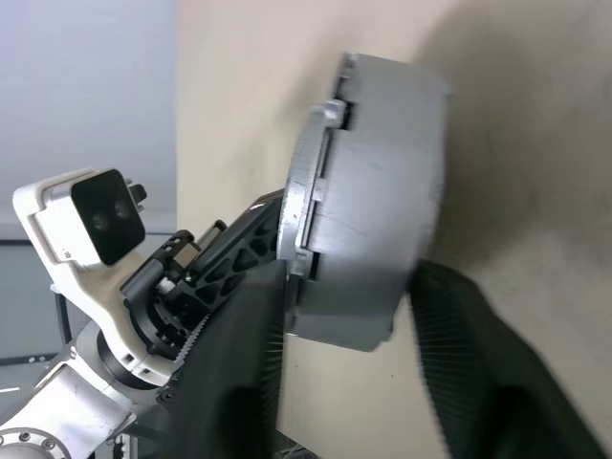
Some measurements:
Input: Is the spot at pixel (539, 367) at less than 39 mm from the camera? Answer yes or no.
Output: No.
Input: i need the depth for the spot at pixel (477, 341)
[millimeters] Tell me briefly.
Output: Somewhere near 65 mm.
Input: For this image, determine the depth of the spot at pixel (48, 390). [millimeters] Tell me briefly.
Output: 201 mm.
